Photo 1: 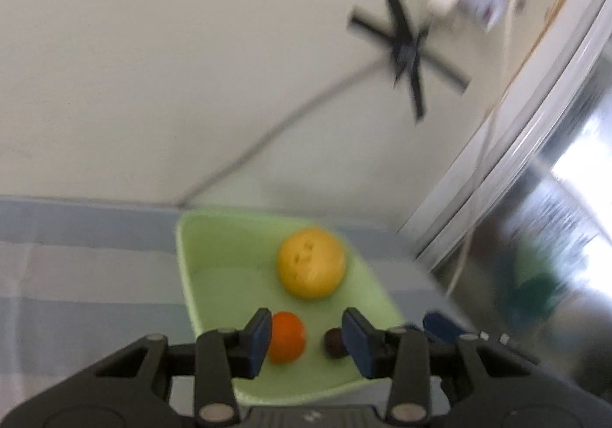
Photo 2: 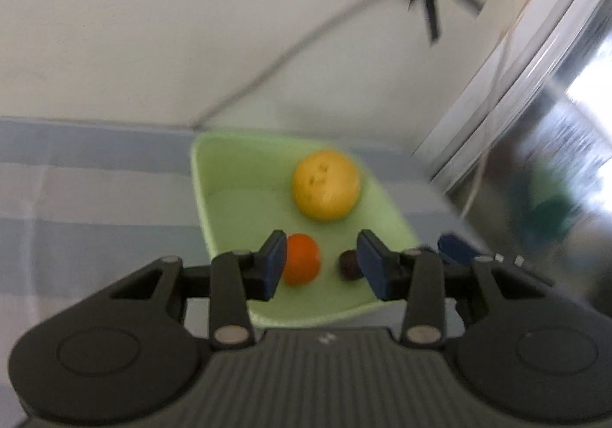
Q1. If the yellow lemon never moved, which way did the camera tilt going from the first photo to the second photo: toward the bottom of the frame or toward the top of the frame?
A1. Toward the bottom of the frame.

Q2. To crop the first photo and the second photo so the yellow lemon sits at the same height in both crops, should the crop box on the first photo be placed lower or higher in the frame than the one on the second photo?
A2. Lower.

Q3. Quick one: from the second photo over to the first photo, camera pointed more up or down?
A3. Up.

